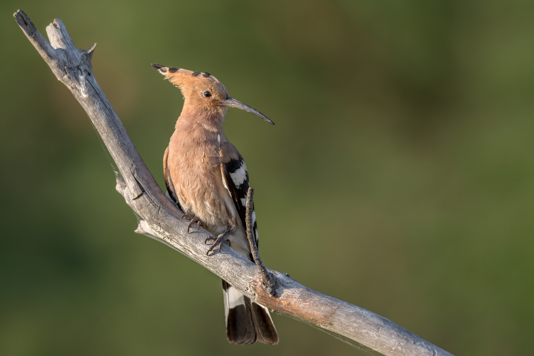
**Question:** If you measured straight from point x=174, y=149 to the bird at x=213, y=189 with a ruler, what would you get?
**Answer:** approximately 5.0 cm

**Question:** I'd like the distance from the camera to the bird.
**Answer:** approximately 48.5 cm

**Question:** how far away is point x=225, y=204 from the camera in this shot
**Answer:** approximately 49.5 cm

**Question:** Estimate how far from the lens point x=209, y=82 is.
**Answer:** approximately 49.0 cm

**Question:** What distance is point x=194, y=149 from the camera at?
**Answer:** approximately 48.4 cm

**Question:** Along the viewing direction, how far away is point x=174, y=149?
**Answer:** approximately 49.2 cm

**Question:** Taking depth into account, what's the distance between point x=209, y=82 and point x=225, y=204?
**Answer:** approximately 10.6 cm

